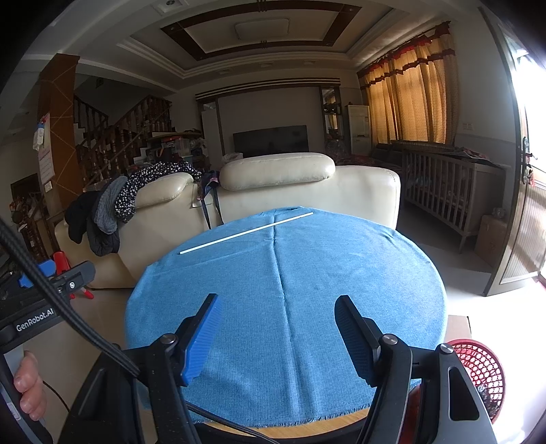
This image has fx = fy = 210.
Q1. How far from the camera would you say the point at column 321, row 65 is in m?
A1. ~3.42 metres.

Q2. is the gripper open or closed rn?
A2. open

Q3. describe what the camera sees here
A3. A living room with a table under a blue cloth, a thin pale stick lying on it, cream sofas behind, and black and blue gripper fingers in the foreground.

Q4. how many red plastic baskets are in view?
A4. just one

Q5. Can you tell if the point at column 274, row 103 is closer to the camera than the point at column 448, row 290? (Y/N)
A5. N.

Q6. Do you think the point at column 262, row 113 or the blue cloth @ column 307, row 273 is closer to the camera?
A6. The blue cloth @ column 307, row 273.

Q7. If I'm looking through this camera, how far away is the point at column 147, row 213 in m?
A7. ~0.95 metres.

